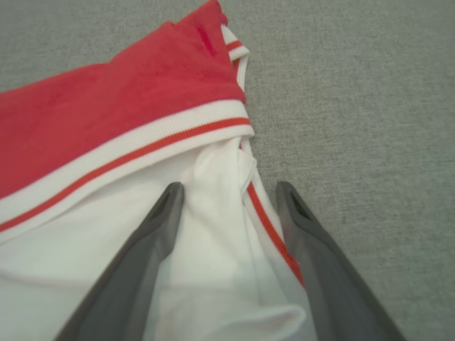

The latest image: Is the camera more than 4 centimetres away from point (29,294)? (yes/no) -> Yes
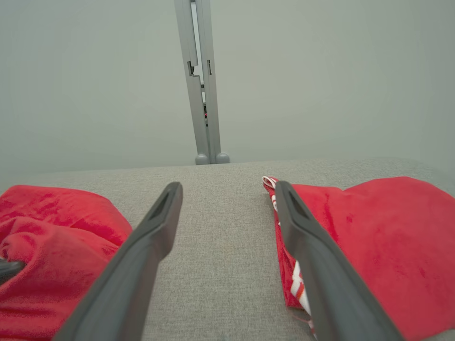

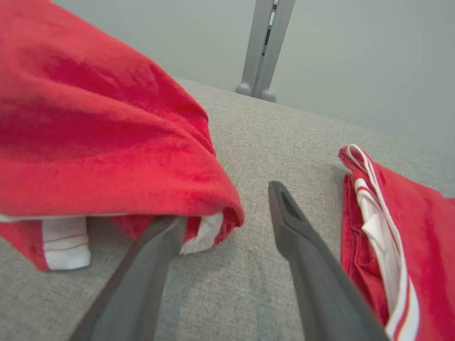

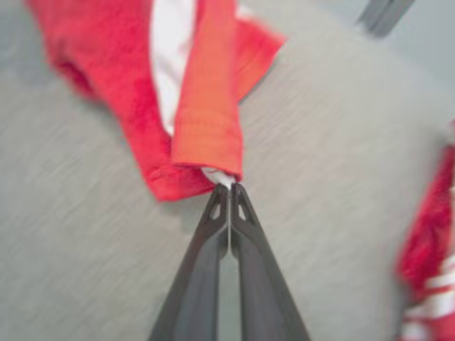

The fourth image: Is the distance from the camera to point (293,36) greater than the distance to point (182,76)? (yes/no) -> Yes
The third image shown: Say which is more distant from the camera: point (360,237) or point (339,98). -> point (339,98)
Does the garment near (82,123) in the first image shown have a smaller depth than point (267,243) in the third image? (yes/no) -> Yes
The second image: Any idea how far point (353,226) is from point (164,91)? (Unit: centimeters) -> 55.4
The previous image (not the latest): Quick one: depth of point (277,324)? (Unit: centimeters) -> 11.7
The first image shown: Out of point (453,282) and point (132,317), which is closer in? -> point (132,317)
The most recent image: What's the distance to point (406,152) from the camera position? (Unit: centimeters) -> 12.2
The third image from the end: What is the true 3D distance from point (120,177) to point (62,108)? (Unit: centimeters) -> 41.7
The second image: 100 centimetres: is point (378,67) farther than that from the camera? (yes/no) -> No
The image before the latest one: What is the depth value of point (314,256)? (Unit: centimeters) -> 6.9
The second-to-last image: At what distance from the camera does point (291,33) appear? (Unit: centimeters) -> 48.0
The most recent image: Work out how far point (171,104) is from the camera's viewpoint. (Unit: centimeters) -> 10.6
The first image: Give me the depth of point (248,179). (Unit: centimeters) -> 9.5
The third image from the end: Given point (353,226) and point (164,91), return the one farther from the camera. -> point (164,91)
